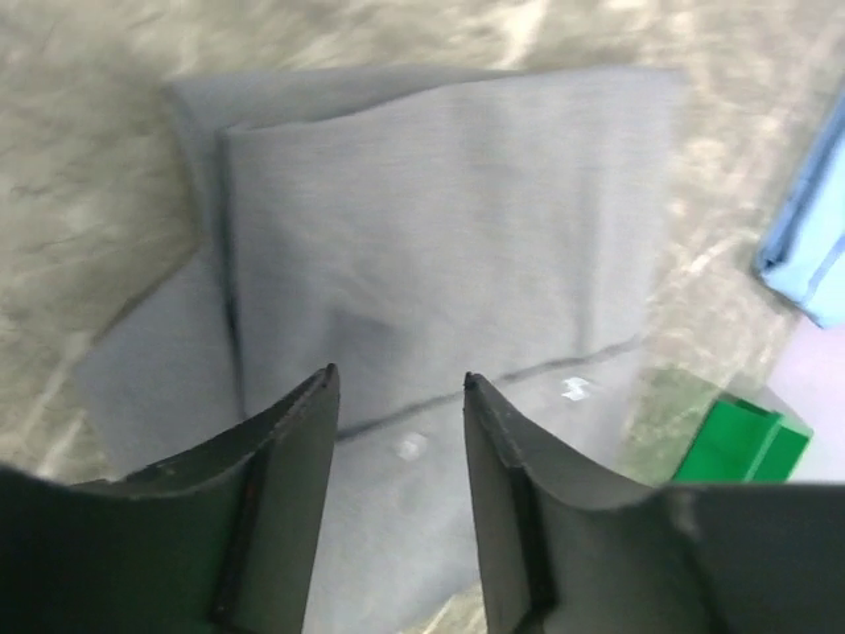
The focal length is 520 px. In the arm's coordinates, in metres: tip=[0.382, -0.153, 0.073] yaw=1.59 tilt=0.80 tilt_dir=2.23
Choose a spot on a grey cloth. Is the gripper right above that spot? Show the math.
Grey cloth: at (417, 227)
Going straight down, the gripper lands at: (316, 323)
Offset right in the picture ~ 0.044 m
Offset up in the picture ~ 0.028 m
Picture right, in the arm's axes = (cos(yaw), sin(yaw)) = (cos(1.59), sin(1.59)) = (-0.019, 1.000)
Picture up, in the arm's axes = (-sin(yaw), cos(yaw)) = (-1.000, -0.019)
Move = offset right * picture right + offset up * picture up = 0.044 * (-0.019, 1.000) + 0.028 * (-1.000, -0.019) = (-0.029, 0.043) m
New position = tip + move = (0.382, -0.153) + (-0.029, 0.043) = (0.353, -0.110) m
Distance to move = sqrt((-0.029)**2 + 0.043**2) = 0.052 m
Lined up (within 0.02 m)? 0.052 >= 0.02, so no
